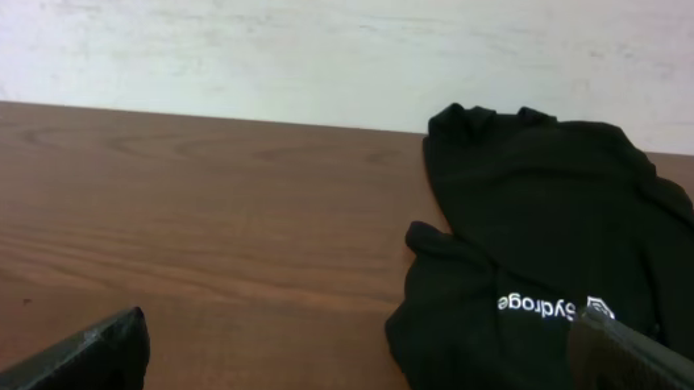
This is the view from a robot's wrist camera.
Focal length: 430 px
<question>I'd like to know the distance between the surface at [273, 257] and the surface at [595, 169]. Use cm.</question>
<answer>31.9 cm</answer>
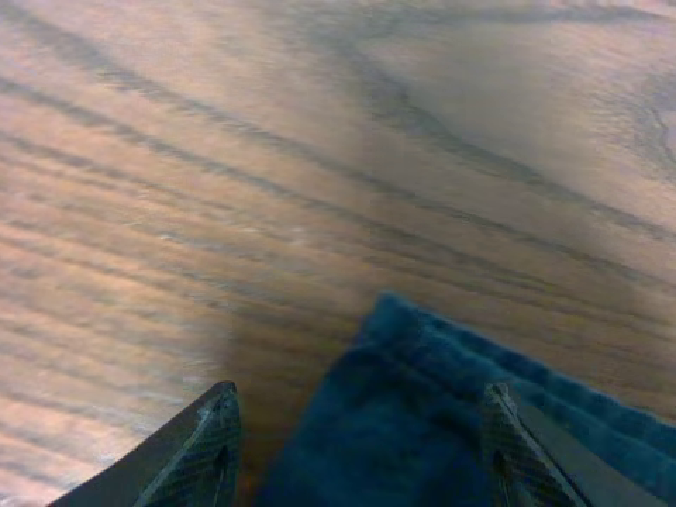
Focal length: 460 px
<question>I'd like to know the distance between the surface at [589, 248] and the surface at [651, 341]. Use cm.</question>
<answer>2.8 cm</answer>
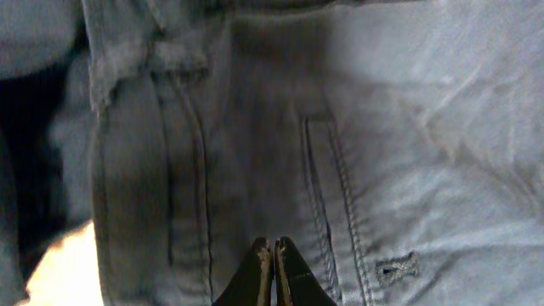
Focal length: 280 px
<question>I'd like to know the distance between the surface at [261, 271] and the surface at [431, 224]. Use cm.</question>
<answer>17.8 cm</answer>
